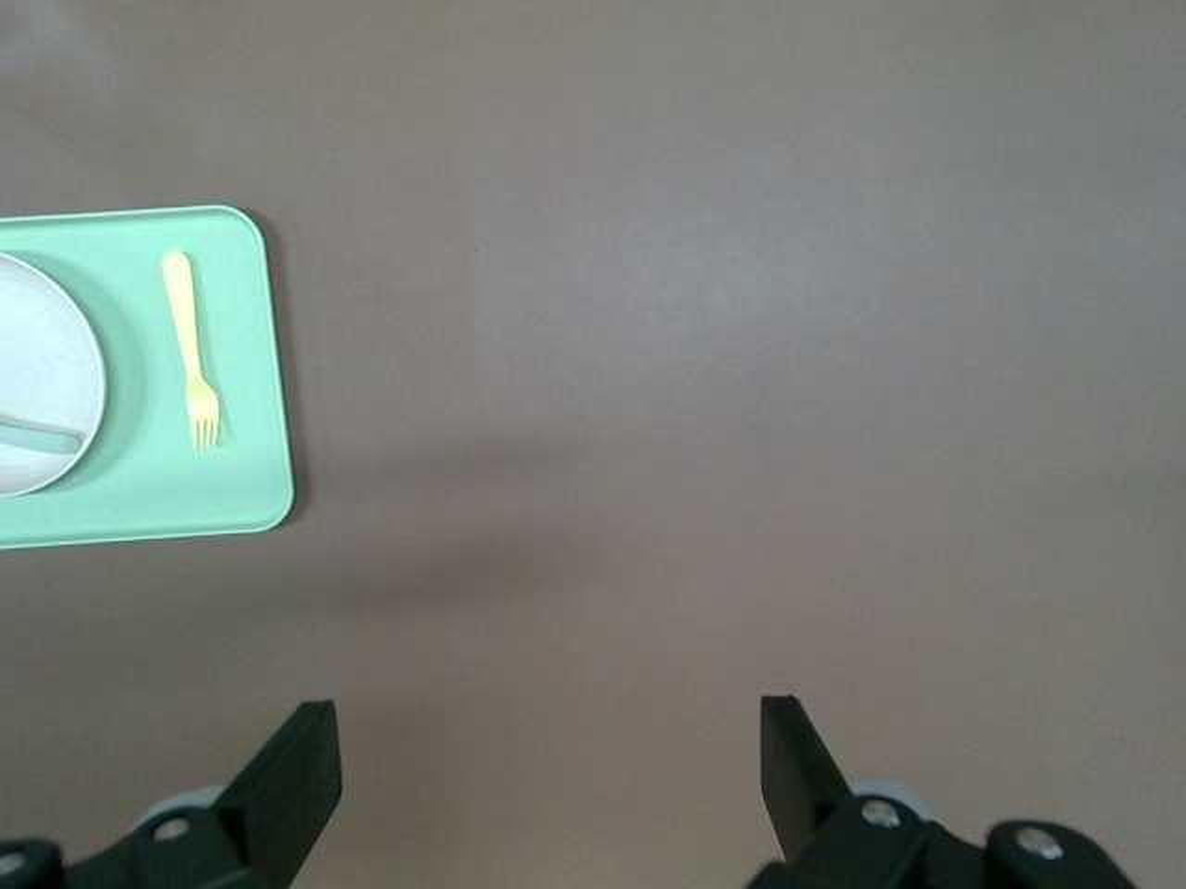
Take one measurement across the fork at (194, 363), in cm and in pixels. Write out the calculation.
Real size ~ 15.8 cm
Opposite edges: (176, 253), (209, 446)
Apparent size = sqrt((209 - 176)**2 + (446 - 253)**2) = 196 px
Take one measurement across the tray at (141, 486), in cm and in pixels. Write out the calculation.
Real size ~ 26.9 cm
Opposite edges: (127, 211), (148, 538)
Apparent size = sqrt((148 - 127)**2 + (538 - 211)**2) = 328 px
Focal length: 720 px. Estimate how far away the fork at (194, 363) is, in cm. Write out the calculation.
Depth = focal length * real size / apparent size = 720 * 15.8 / 196 = 58.0 cm
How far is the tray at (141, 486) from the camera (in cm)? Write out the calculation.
Depth = focal length * real size / apparent size = 720 * 26.9 / 328 = 59.0 cm
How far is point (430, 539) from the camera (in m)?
0.609
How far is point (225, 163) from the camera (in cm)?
56.6
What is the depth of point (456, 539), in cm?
60.9
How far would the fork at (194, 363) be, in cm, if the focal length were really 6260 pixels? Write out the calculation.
Depth = focal length * real size / apparent size = 6260 * 15.8 / 196 = 504.6 cm
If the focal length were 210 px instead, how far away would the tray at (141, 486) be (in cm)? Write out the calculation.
Depth = focal length * real size / apparent size = 210 * 26.9 / 328 = 17.2 cm
